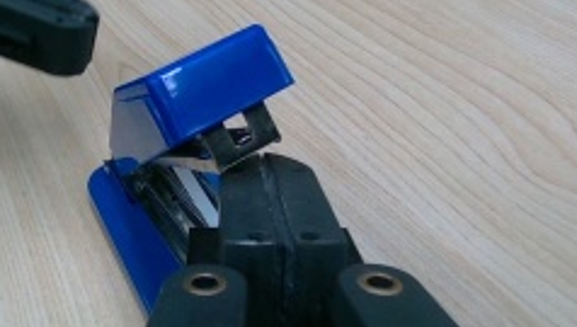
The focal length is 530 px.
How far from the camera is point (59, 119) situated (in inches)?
9.49

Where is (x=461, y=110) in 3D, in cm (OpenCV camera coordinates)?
(7.1, -2.2, 23.1)

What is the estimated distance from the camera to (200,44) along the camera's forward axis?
27.7 cm

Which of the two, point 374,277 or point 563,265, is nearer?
point 374,277

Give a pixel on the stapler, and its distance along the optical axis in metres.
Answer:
(195, 134), 0.098 metres

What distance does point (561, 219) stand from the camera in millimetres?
191

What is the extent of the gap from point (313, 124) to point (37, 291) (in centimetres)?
12.9

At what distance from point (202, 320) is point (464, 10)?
25.9 cm

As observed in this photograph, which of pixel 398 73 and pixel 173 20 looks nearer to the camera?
pixel 398 73

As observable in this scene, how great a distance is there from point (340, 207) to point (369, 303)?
13.2 centimetres

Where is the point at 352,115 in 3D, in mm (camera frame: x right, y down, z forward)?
(27, -21, 233)

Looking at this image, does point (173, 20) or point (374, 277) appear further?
point (173, 20)

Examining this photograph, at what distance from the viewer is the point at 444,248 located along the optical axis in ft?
0.608

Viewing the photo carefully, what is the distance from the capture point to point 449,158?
0.212 metres

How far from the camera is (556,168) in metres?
0.207

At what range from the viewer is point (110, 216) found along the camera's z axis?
0.187 metres

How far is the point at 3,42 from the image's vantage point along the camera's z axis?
0.565 ft

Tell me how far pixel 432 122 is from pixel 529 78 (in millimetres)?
51
